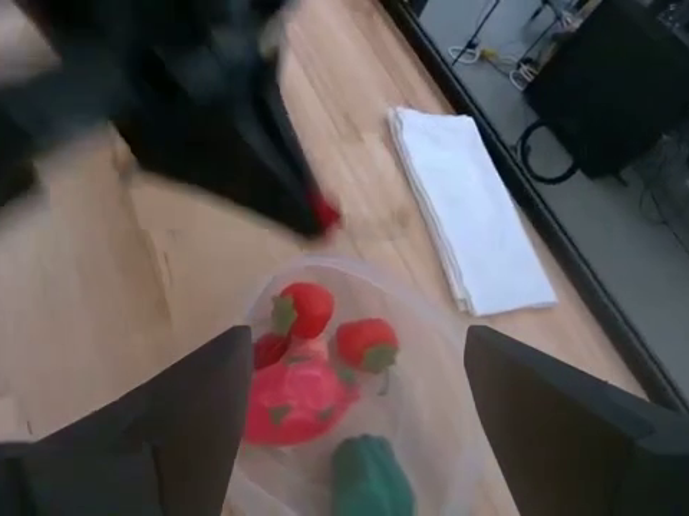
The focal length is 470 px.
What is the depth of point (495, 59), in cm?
247.4
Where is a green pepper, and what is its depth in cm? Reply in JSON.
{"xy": [372, 489], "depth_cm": 24.9}
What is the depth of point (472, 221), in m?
0.445
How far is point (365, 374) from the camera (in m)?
0.332
